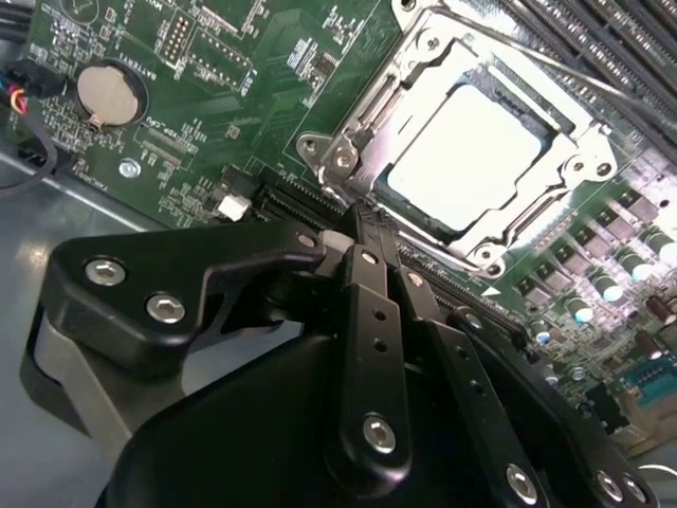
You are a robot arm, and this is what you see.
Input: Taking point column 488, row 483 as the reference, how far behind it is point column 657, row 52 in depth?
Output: 3 inches
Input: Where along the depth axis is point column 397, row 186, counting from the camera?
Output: 6 inches
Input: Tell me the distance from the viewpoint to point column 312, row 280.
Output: 4 inches
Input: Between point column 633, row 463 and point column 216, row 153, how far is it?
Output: 9 inches
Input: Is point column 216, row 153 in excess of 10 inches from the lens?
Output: no
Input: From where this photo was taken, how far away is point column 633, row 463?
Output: 8 inches
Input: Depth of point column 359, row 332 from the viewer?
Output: 3 inches
